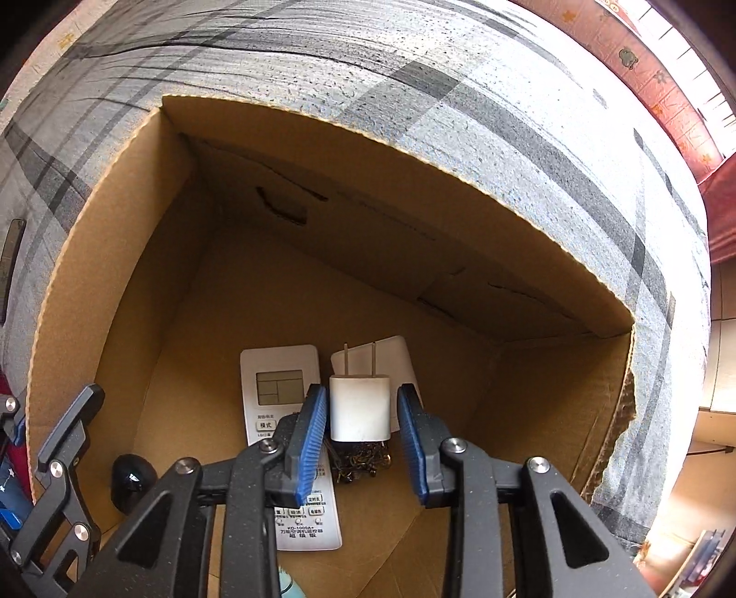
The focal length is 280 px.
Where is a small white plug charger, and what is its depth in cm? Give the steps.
Location: (359, 405)
Edges: (330, 392), (390, 392)
Size in pixels = 390 − 330 = 60 px
Real size ≈ 2.6 cm
Depth = focal length × real size / size in pixels = 280 × 2.6 / 60 = 12.1 cm
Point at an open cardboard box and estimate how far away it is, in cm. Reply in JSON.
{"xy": [321, 125], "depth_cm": 6.8}
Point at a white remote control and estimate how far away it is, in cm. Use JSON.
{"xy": [278, 382], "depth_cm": 15.4}
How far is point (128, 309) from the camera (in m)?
0.109
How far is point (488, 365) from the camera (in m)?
0.177
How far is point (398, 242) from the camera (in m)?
0.115
